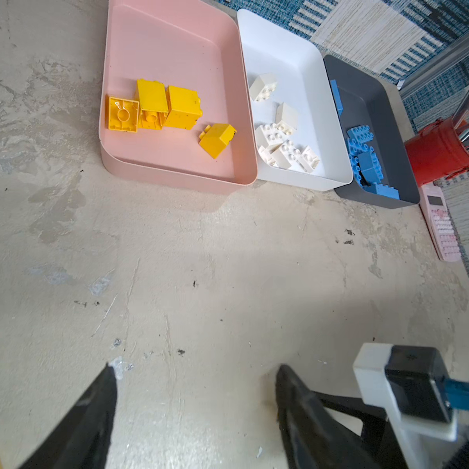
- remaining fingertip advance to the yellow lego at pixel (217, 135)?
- approx. 280 mm
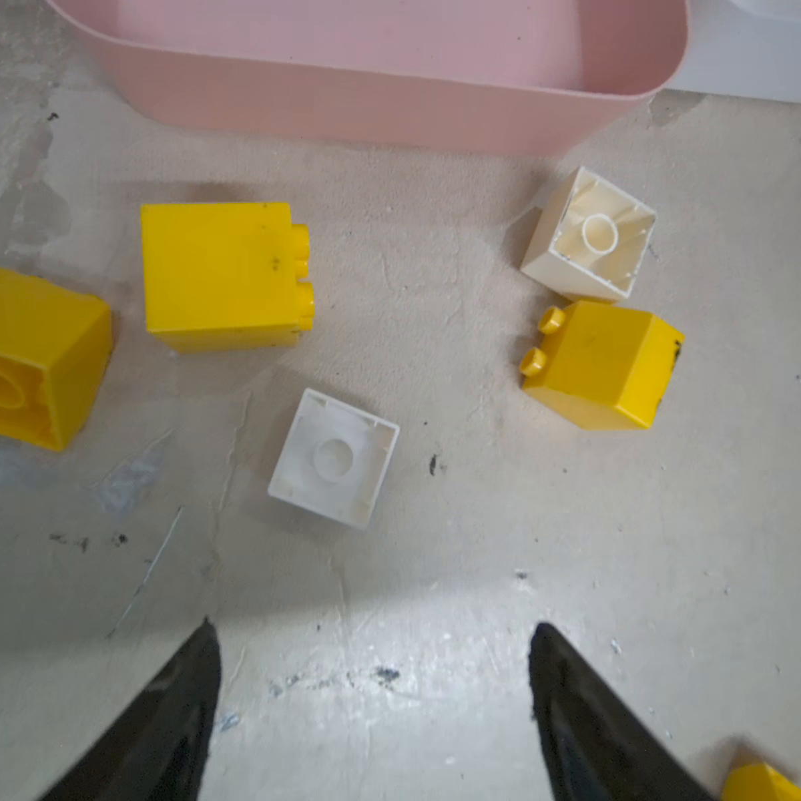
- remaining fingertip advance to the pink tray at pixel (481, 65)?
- approx. 140 mm
